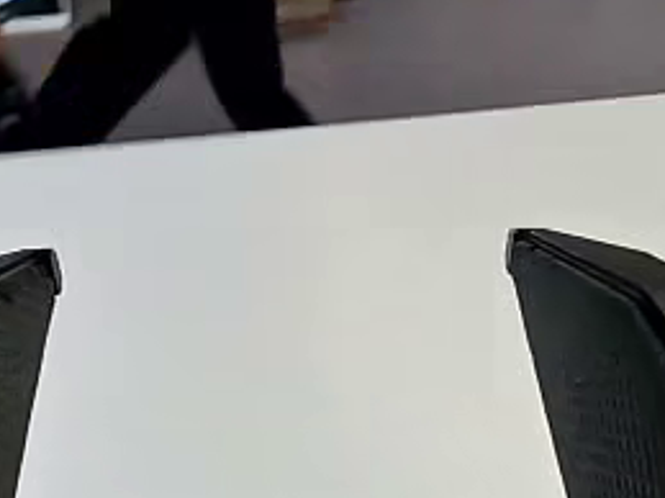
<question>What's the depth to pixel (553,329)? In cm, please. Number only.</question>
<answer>9.1</answer>
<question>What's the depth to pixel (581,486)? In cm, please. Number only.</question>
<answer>8.3</answer>
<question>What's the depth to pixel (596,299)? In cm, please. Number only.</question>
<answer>7.9</answer>
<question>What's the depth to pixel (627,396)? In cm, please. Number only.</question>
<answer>7.3</answer>
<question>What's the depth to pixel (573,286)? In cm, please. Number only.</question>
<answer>8.5</answer>
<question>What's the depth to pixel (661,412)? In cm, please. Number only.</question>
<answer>6.8</answer>
